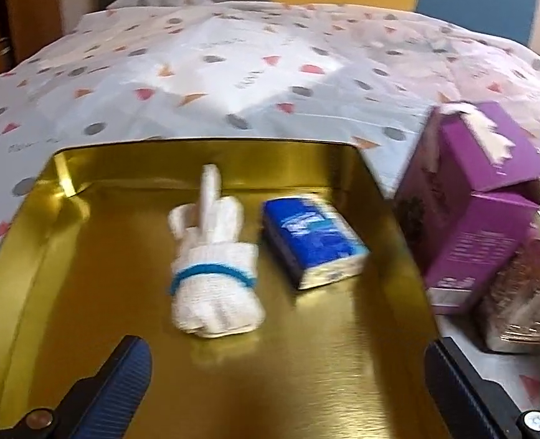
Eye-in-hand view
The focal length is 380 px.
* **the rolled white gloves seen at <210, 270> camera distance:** 223 mm
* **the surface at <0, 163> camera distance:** 374 mm
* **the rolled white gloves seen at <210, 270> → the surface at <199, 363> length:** 61 mm
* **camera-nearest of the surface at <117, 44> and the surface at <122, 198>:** the surface at <122, 198>
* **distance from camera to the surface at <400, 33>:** 785 mm
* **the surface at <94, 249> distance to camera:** 288 mm
